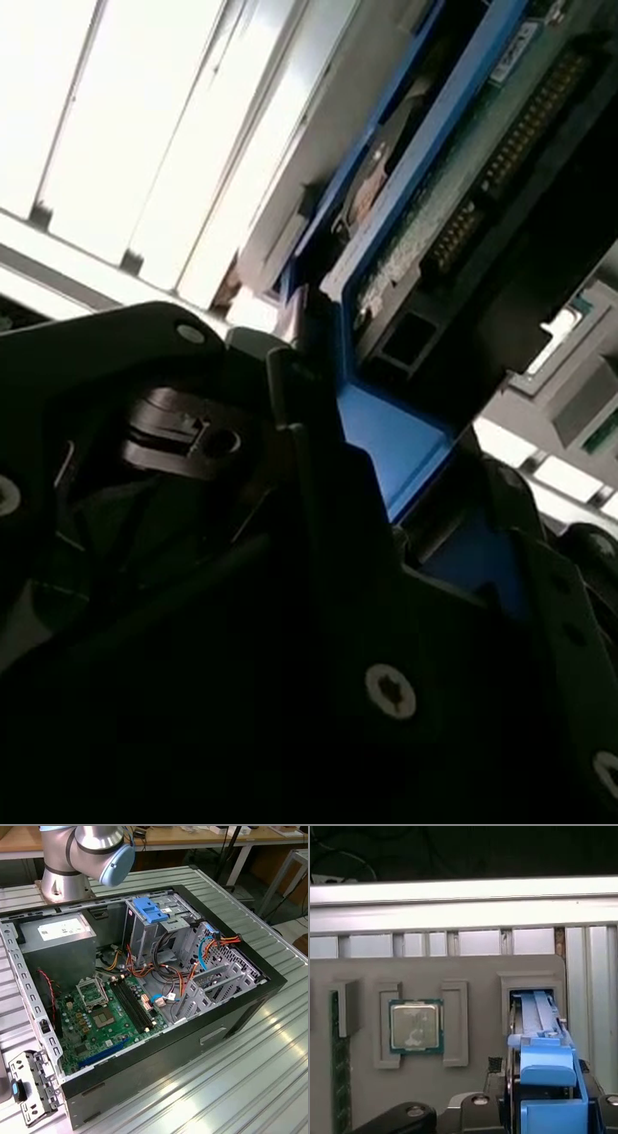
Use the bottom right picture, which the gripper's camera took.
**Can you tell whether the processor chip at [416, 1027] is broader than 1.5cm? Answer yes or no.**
yes

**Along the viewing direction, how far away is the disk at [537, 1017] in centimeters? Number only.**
19.0

